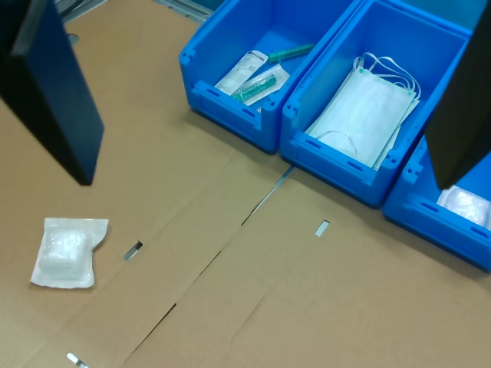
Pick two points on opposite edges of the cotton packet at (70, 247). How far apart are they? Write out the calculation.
Physical size ≈ 8.0 cm
Endpoints: (61, 288), (77, 219)
Size in the image = √((77 - 61)² + (288 - 219)²) = 71 px
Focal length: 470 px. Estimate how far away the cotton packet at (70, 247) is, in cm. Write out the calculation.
Depth = focal length · physical size / size in the image = 470 · 8.0 / 71 = 53.0 cm
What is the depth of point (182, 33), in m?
0.817
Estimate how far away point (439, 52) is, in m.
0.644
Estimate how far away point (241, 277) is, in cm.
54.1
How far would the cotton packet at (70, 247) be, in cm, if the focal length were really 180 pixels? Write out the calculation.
Depth = focal length · physical size / size in the image = 180 · 8.0 / 71 = 20.3 cm
